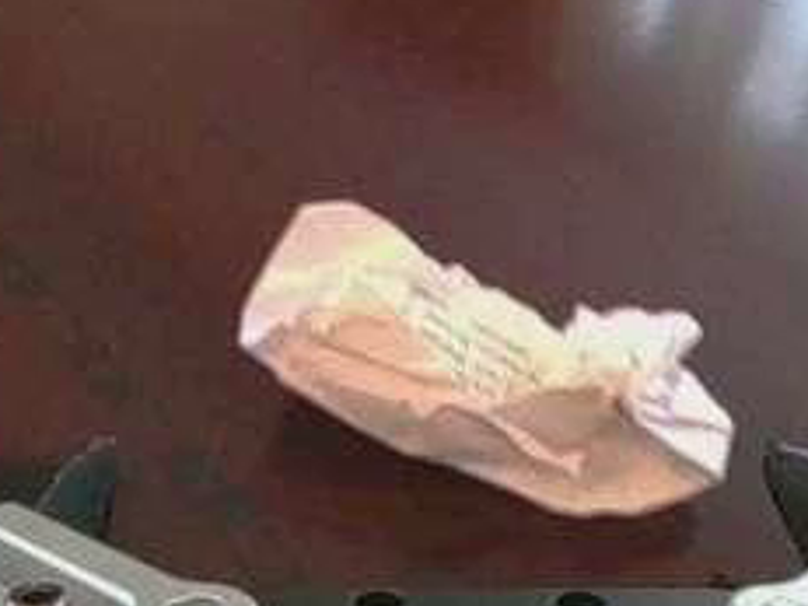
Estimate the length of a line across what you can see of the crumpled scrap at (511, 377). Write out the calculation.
Actual size ~ 8.2 cm
Endpoints: (248, 289), (729, 450)
Size in the image = sqrt((729 - 248)**2 + (450 - 289)**2) = 507 px
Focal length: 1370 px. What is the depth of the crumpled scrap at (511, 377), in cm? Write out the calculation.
Depth = focal length * actual size / size in the image = 1370 * 8.2 / 507 = 22.2 cm
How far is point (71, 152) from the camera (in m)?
0.290
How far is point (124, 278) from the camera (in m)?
0.258
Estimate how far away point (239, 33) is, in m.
0.343
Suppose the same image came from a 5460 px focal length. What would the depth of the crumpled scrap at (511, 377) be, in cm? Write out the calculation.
Depth = focal length * actual size / size in the image = 5460 * 8.2 / 507 = 88.3 cm
